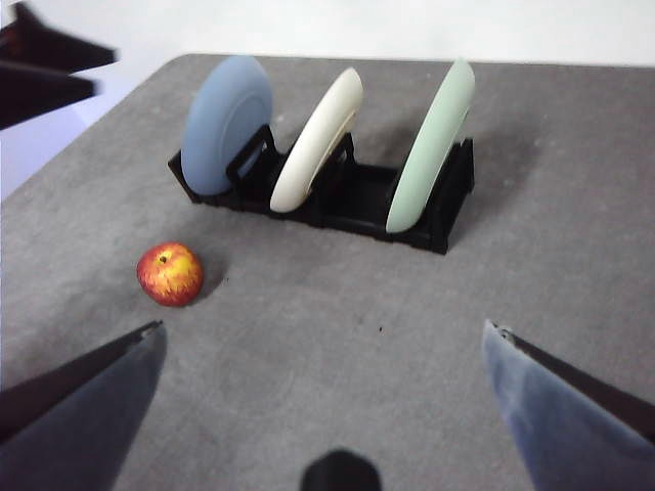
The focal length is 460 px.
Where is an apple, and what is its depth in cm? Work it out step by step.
Location: (169, 270)
Edge pixels: (147, 250), (194, 297)
Apparent span = √((194 − 147)² + (297 − 250)²) = 66 px
True span ≈ 8.0 cm
Depth = focal length × true span / apparent span = 460 × 8.0 / 66 = 55.8 cm
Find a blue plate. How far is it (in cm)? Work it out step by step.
Location: (232, 102)
Edge pixels: (187, 184), (259, 65)
Apparent span = √((259 − 187)² + (184 − 65)²) = 139 px
True span ≈ 17.9 cm
Depth = focal length × true span / apparent span = 460 × 17.9 / 139 = 59.2 cm
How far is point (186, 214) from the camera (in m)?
0.690
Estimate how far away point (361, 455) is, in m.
0.410
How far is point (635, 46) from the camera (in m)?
0.645
